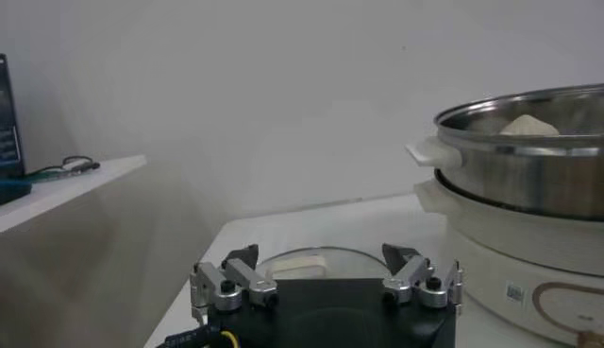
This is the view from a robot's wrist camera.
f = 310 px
[INFO] camera range to the spot at <407, 211> (cm): 65.7
[INFO] measured distance the spot at <551, 189> to the spot at <348, 98> (cm): 47.1
[INFO] the spot at <484, 120>/the spot at <348, 98> closer to camera: spot at <484, 120>
[INFO] straight-line distance the spot at <15, 304> to the spot at <137, 260> (cm): 40.6
